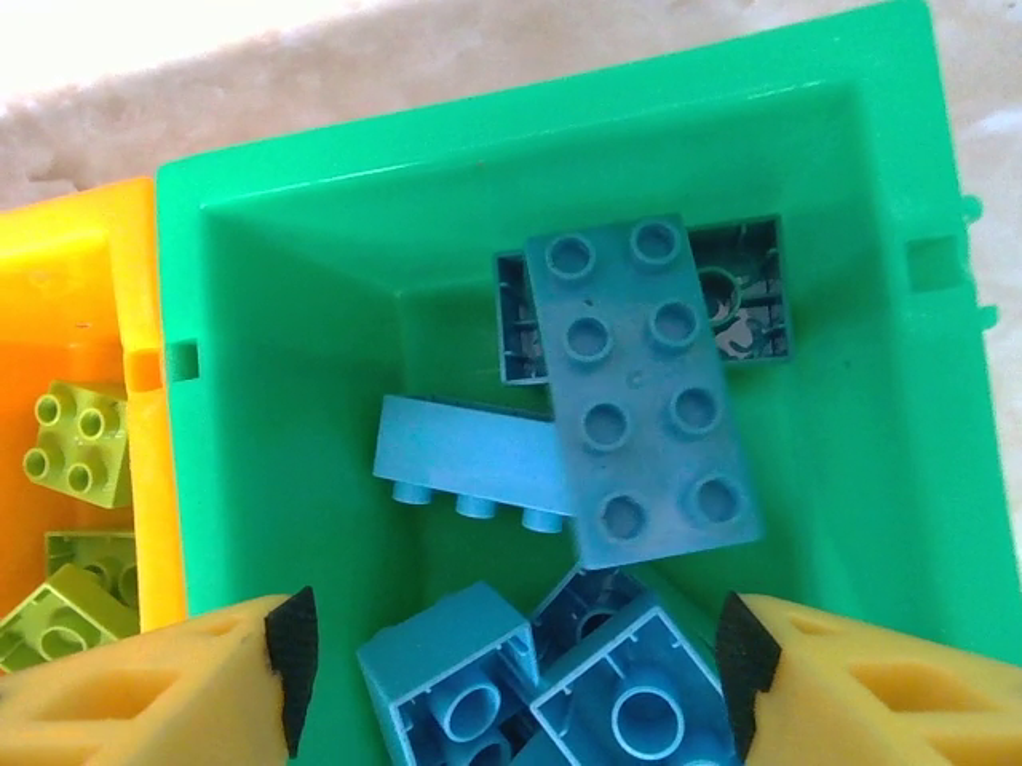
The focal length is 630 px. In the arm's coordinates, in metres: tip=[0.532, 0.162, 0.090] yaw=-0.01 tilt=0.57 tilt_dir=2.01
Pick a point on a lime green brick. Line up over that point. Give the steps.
Lime green brick: pixel (75, 458)
Spot straight below the gripper: (575, 557)
Offset right in the image ~ -0.149 m
Offset up in the image ~ 0.021 m
Image right, in the arm's axes = (cos(yaw), sin(yaw)) = (cos(-0.01), sin(-0.01)) = (1.000, -0.010)
Image up, in the arm's axes = (-sin(yaw), cos(yaw)) = (0.010, 1.000)
Move = offset right * image right + offset up * image up = -0.149 * (1.000, -0.010) + 0.021 * (0.010, 1.000) = (-0.149, 0.022) m
Target = tip + move = (0.532, 0.162) + (-0.149, 0.022) = (0.383, 0.184) m
Distance to move = sqrt((-0.149)**2 + 0.022**2) = 0.151 m
Lined up to begin with (within 0.02 m)? 0.151 >= 0.02, so no
